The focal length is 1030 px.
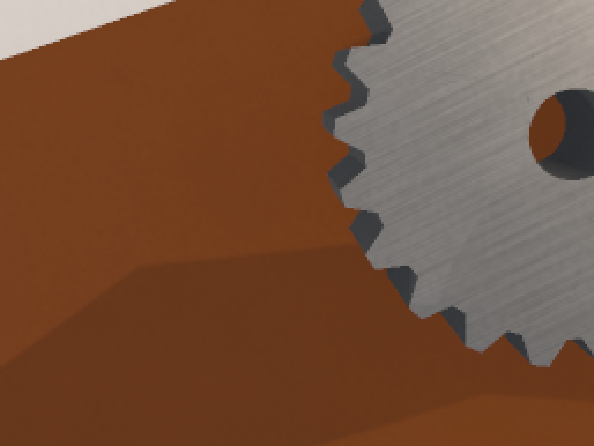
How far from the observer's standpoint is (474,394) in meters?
0.133

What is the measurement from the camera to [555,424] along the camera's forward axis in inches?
5.29

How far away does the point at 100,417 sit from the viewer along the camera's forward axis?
0.132 m

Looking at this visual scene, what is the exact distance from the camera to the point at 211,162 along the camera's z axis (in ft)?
0.418

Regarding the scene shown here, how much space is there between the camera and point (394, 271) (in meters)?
0.125

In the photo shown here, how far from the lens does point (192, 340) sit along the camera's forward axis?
13.1 centimetres

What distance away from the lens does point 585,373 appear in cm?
13.3

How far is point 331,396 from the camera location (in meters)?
0.132
